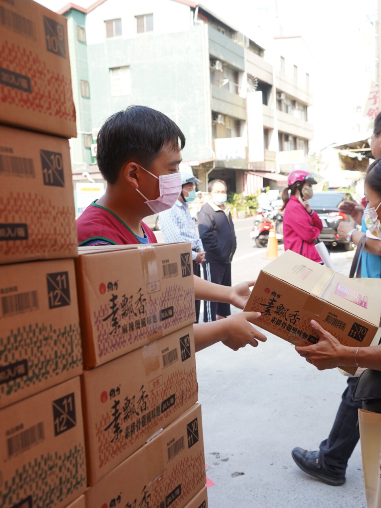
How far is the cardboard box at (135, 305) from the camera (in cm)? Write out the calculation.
Edge pixels: (96, 245), (96, 366)
True size ≈ 28.1 cm
Size in the image = 366 - 245 = 121 px
Focal length ≈ 480 px
Depth = focal length · true size / size in the image = 480 · 28.1 / 121 = 111.5 cm
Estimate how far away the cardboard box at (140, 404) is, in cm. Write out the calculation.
Edge pixels: (191, 326), (90, 484)
True size ≈ 43.6 cm
Size in the image = √((191 - 90)² + (484 - 326)²) = 188 px
Depth = focal length · true size / size in the image = 480 · 43.6 / 188 = 111.3 cm
